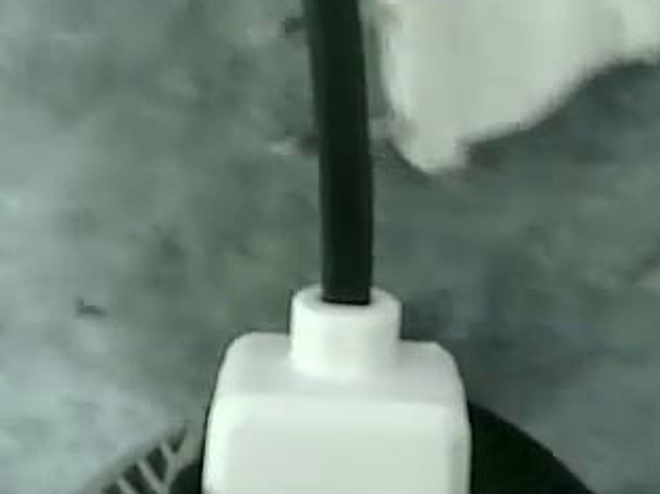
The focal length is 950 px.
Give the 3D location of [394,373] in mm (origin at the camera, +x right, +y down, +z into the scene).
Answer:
(7, 13, 97)

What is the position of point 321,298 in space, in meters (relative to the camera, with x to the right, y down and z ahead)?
(-0.001, 0.005, 0.096)

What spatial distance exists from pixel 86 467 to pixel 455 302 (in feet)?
0.17

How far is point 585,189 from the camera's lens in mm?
110

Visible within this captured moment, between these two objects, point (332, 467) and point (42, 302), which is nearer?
point (332, 467)

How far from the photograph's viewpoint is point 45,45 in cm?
10.5

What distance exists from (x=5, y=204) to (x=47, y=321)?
0.049 ft

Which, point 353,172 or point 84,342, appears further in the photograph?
point 84,342

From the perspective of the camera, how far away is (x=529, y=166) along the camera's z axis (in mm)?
109

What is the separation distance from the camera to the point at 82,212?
0.365 ft

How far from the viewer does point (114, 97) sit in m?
0.11

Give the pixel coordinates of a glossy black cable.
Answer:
(330, 40)

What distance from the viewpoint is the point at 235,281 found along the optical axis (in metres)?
0.11

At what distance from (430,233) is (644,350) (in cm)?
3.0

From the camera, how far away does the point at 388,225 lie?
4.37 inches

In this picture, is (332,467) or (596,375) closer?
(332,467)

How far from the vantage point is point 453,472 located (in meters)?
0.09
